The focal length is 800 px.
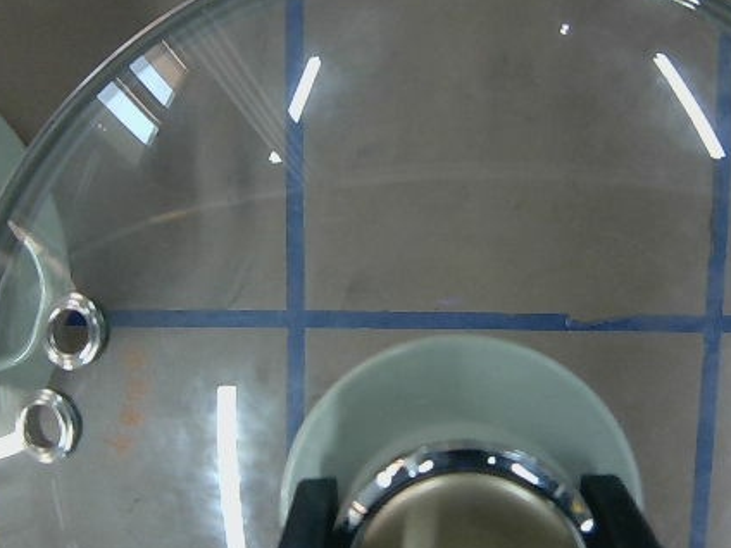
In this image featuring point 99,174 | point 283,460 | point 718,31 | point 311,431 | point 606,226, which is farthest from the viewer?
point 606,226

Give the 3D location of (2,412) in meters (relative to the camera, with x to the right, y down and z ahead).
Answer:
(-0.105, 0.040, 0.238)

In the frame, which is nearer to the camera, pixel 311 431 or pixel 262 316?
pixel 311 431

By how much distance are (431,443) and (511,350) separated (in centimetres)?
3.6

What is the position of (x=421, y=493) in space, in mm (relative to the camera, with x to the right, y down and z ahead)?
(10, 38, 141)

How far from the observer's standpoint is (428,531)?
0.139 metres

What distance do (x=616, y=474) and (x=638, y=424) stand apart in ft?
1.046

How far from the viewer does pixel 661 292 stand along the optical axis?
44.4 centimetres

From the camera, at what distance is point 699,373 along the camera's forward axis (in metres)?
0.452

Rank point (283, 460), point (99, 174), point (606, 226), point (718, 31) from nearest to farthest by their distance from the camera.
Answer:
point (718, 31) < point (99, 174) < point (283, 460) < point (606, 226)

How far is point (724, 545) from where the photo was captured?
0.445 meters

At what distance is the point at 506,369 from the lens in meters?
0.173

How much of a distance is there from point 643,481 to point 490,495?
0.364 metres

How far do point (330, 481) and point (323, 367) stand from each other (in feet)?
0.971

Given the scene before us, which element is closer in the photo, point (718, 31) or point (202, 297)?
point (718, 31)

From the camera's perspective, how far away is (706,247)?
43.4 cm

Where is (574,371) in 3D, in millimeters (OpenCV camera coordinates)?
(119, 55, 453)

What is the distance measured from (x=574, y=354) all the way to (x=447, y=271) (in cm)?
8.7

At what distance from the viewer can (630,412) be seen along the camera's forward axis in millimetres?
457

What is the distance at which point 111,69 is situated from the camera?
0.212 metres

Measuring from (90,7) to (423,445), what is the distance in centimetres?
36.4

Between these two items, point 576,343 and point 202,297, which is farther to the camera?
point 576,343

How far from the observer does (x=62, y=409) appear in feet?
0.923
